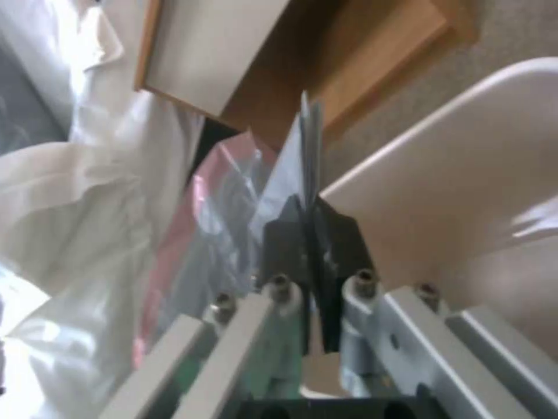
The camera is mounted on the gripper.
What depth would a depth sensor at the camera report for the spot at (x=94, y=212), in mm? Answer in a sentence.
The z-distance from the camera to the spot at (x=94, y=212) is 452 mm.
Let me know the depth of the spot at (x=79, y=146). (Unit: mm) Answer in a sentence.
The spot at (x=79, y=146) lies at roughly 463 mm from the camera.
i need the depth for the spot at (x=87, y=162)
(Unit: mm) Tell me briefly.
The scene depth at the spot at (x=87, y=162) is 450 mm.
